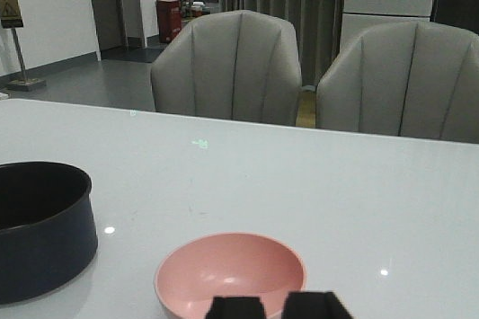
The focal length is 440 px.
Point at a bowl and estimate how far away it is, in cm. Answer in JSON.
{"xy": [234, 264], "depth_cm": 45.3}
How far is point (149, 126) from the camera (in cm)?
92.5
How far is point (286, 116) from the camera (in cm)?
124.6
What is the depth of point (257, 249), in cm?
45.5
